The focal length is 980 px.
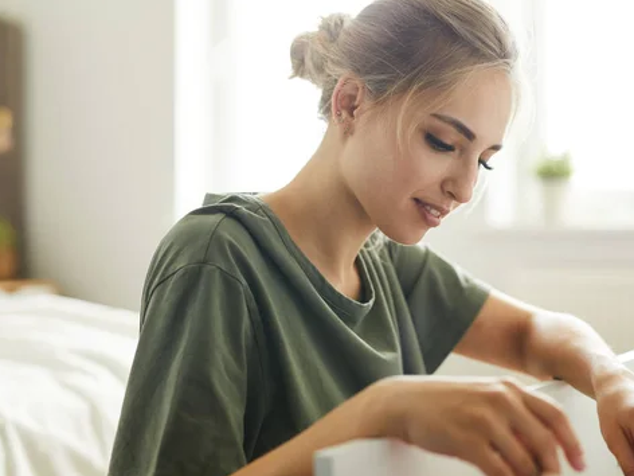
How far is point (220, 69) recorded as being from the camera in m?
3.51

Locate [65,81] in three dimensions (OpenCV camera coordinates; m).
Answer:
(-0.95, -0.59, 3.75)

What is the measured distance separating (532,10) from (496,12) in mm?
1858

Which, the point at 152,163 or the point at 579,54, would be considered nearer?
the point at 579,54

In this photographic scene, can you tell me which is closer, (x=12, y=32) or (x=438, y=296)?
(x=438, y=296)

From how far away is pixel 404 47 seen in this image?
1093 millimetres

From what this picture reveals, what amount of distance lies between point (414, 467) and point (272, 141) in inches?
114

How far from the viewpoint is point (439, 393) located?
60cm

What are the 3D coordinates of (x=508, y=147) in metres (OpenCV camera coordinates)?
(0.27, -0.13, 1.36)

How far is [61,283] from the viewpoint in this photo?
3824 mm

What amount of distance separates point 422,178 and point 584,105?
6.57 feet

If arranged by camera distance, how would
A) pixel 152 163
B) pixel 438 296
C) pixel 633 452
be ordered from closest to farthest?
pixel 633 452 < pixel 438 296 < pixel 152 163

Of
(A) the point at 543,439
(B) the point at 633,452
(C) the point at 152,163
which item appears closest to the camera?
(A) the point at 543,439

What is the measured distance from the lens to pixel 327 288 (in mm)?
1076

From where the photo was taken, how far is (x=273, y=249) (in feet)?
3.38

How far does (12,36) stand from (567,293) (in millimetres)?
2343

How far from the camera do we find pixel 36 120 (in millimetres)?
3866

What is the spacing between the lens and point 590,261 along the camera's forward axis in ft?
8.89

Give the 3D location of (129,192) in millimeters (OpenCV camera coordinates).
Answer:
(-674, -162, 3563)

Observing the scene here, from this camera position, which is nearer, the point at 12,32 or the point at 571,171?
the point at 571,171

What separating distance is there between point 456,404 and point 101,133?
3.22 metres

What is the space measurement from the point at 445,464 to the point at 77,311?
1713 mm

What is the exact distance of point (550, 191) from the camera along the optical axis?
281cm
